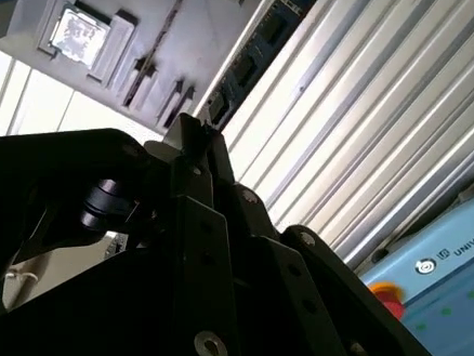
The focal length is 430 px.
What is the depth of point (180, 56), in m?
0.331
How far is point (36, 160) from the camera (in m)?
0.090
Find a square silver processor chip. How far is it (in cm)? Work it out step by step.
Pixel: (79, 36)
Edges: (57, 25), (101, 47)
Size in pixels = sqrt((101 - 57)**2 + (47 - 25)**2) = 49 px
Real size ~ 3.6 cm
Depth = focal length * real size / size in pixels = 430 * 3.6 / 49 = 31.6 cm
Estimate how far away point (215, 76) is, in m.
0.337
